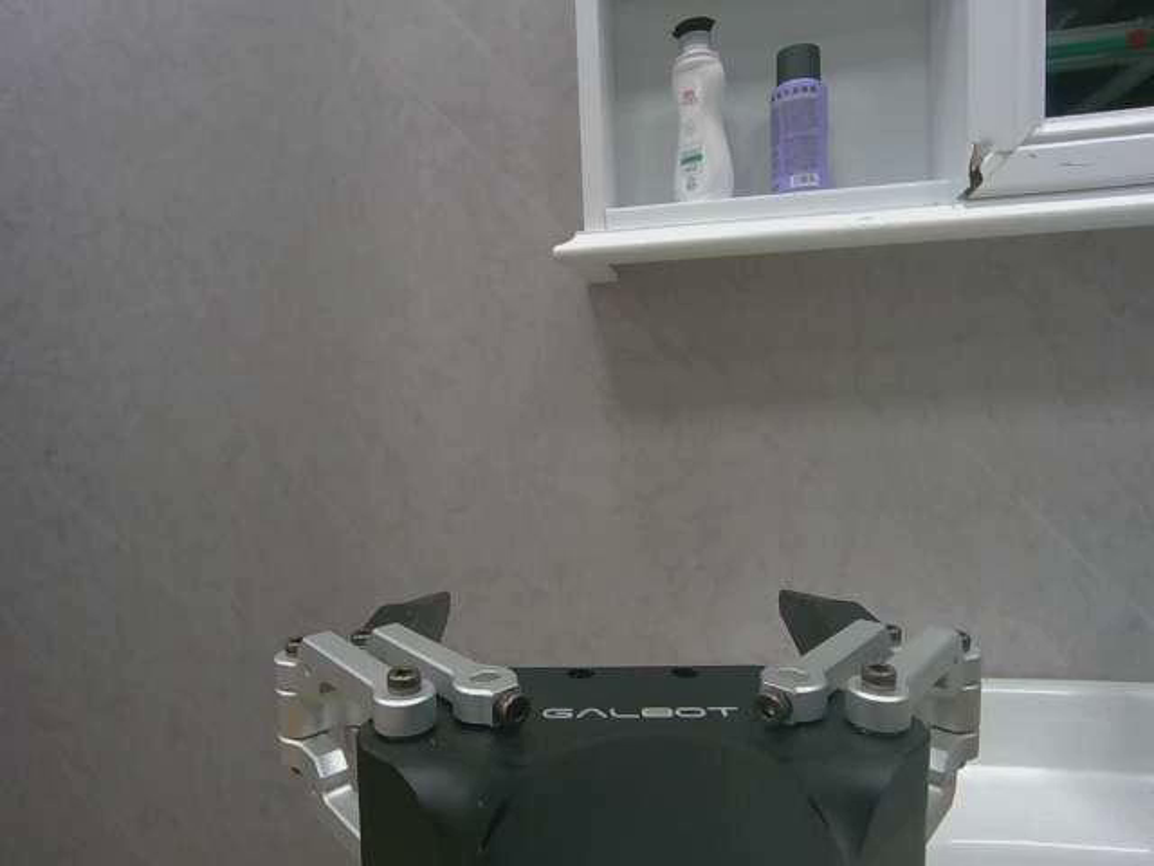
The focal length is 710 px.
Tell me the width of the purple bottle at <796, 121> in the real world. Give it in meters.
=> 0.043 meters
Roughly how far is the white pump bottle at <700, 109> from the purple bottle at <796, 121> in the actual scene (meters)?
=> 0.075 meters
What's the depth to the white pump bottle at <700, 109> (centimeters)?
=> 55.8 centimeters
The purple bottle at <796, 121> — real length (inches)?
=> 4.6 inches
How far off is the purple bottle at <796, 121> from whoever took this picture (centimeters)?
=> 55.3 centimeters
